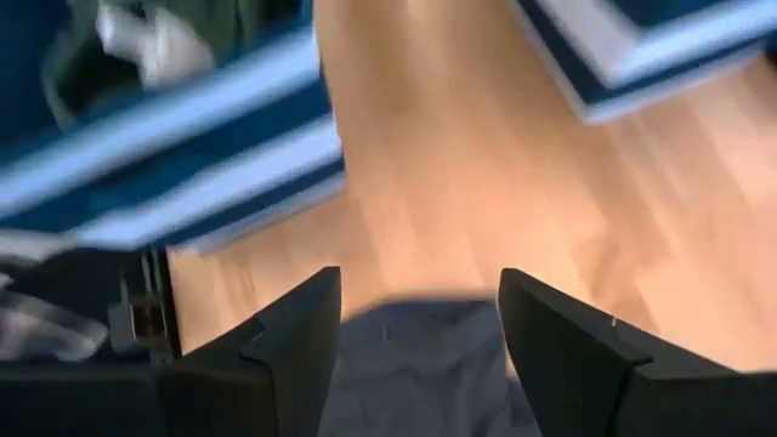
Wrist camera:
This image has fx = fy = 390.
From the fingertips, the distance to the cloth @ [413, 352] comes to 31.5 cm.
